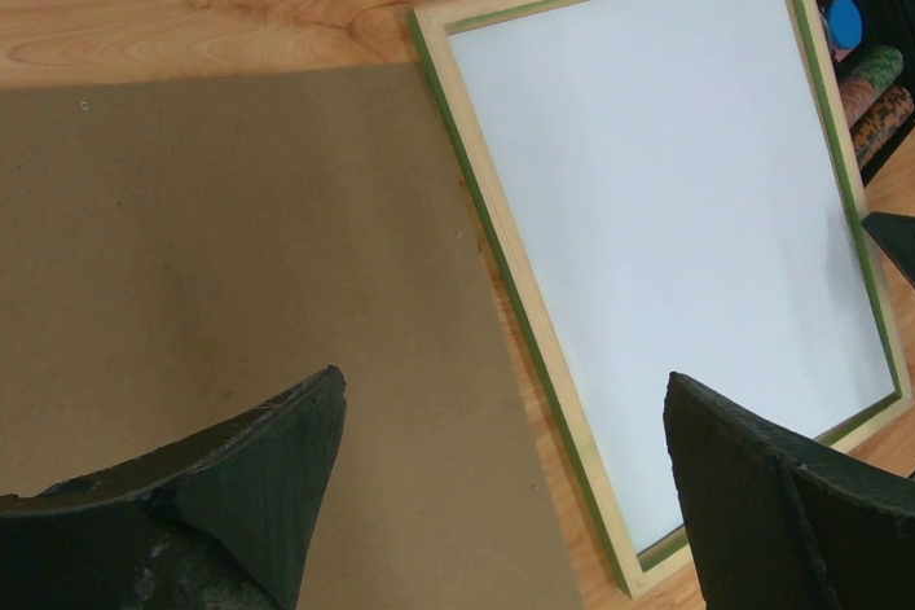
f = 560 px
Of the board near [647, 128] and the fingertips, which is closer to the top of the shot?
The board near [647, 128].
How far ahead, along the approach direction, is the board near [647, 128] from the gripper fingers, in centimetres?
28.8
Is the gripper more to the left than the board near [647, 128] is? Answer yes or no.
Yes.
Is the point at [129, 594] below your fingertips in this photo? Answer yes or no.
Yes.
